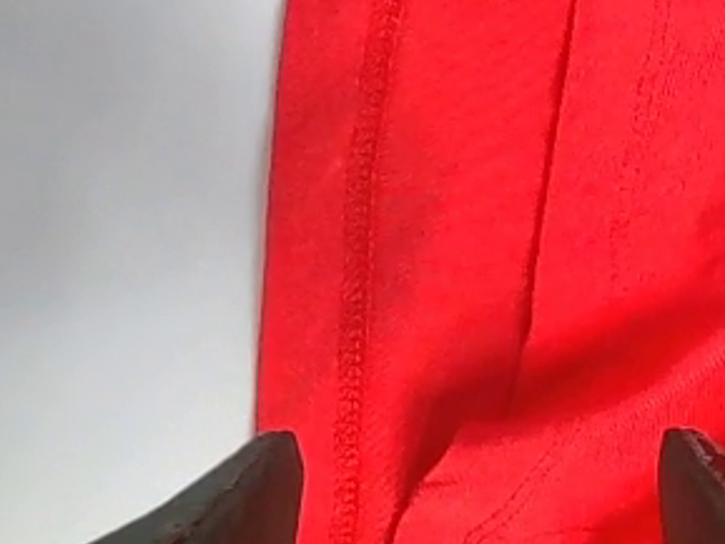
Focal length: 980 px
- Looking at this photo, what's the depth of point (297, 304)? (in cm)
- 18.2 centimeters
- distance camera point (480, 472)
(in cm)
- 19.1 centimeters
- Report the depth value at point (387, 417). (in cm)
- 18.6 centimeters
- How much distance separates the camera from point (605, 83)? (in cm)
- 18.6 centimeters
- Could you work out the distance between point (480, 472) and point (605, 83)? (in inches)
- 3.1 inches
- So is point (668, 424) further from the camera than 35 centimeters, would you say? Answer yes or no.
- no
